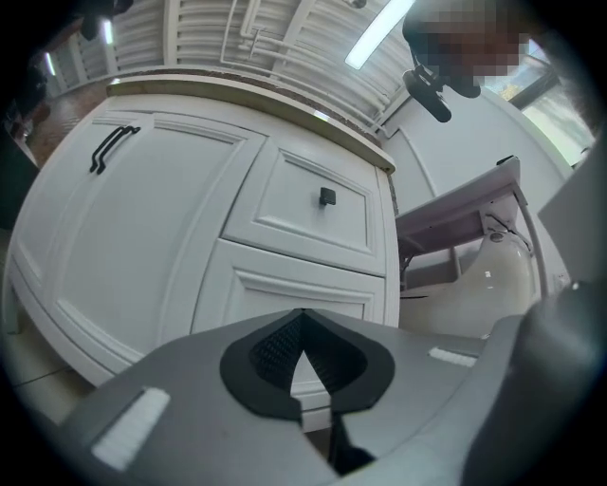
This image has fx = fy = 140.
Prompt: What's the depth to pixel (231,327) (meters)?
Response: Approx. 0.072 meters.

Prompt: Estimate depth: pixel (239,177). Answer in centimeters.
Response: Approx. 19.6 centimeters.

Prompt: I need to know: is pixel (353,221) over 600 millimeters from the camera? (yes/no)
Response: No.

